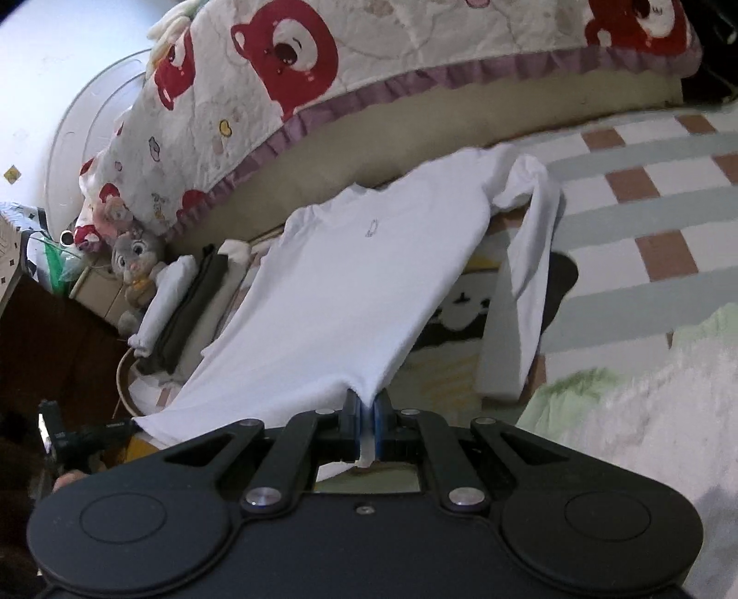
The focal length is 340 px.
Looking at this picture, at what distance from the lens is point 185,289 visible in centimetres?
70.2

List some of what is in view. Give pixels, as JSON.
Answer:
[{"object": "shirt", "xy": [360, 294]}]

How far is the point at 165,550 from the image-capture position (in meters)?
0.037

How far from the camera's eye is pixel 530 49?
350mm

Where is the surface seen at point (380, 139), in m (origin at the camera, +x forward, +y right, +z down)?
(0.605, 0.032, -0.347)

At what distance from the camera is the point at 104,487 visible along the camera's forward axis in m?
0.047

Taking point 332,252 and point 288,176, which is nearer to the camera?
point 332,252

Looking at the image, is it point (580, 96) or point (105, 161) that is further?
point (105, 161)

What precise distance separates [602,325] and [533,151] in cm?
34.3

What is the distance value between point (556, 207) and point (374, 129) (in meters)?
0.380

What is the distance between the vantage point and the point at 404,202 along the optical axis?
1.793 ft

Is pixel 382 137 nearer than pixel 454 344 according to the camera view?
No

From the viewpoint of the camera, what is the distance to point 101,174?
34.01 inches

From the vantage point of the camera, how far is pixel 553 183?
0.385 meters

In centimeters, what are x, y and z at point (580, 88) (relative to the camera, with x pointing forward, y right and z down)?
(38.9, 36.3, -38.3)

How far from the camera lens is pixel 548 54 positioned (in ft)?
1.131

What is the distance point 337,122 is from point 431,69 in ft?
0.704

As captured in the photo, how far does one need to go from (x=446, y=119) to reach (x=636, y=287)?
44.1 centimetres
